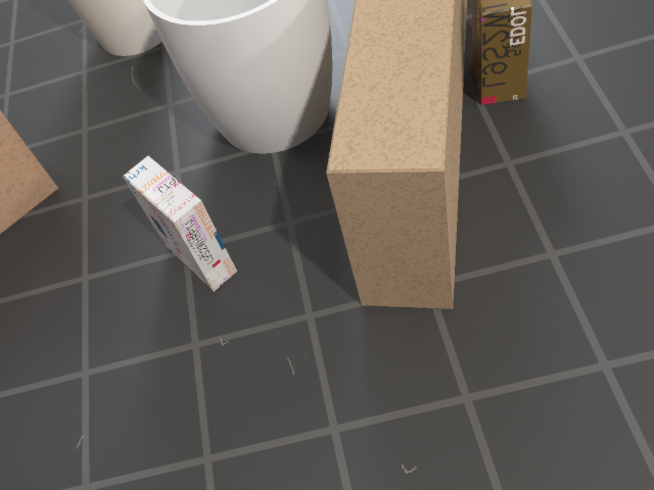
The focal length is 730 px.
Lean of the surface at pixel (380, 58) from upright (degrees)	90
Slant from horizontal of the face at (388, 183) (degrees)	90
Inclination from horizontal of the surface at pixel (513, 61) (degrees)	90
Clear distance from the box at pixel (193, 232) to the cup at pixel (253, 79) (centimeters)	4.6
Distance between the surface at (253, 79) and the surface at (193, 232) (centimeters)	7.9
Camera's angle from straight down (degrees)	35
